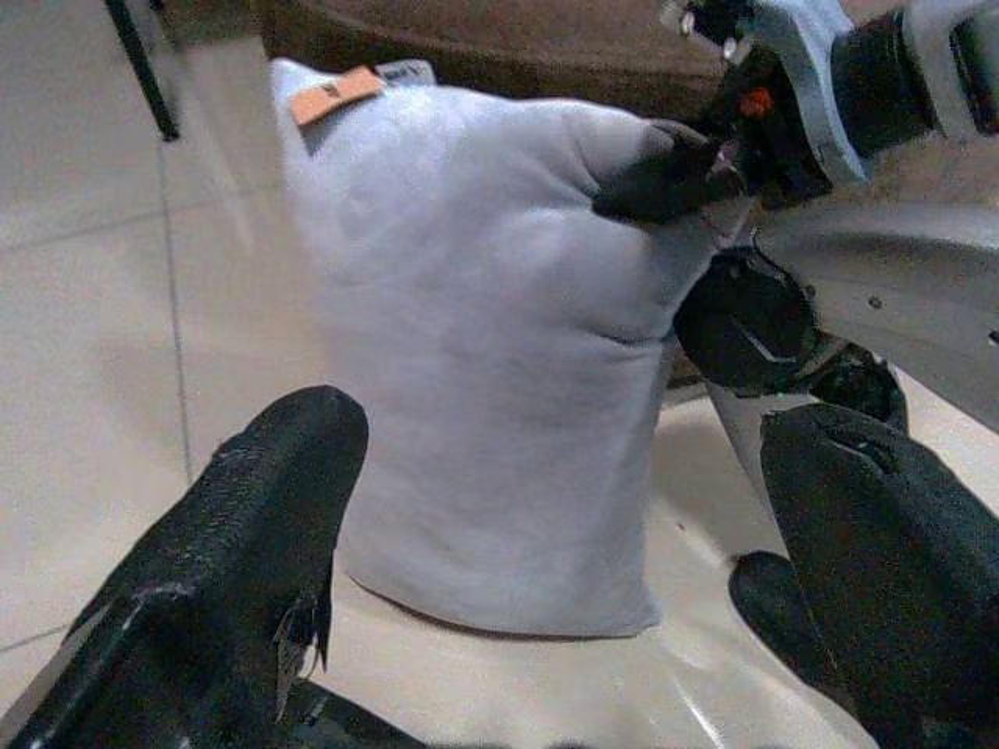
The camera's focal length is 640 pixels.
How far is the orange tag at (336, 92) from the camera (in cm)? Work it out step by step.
Real size ≈ 4.8 cm
Endpoints: (292, 112), (375, 76)
Apparent size = sqrt((375 - 292)^2 + (112 - 76)^2) = 90 px
Distance = focal length * real size / apparent size = 640 * 4.8 / 90 = 34.1 cm
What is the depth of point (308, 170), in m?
0.344
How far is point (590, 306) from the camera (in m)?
0.339
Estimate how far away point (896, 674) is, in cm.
7.1
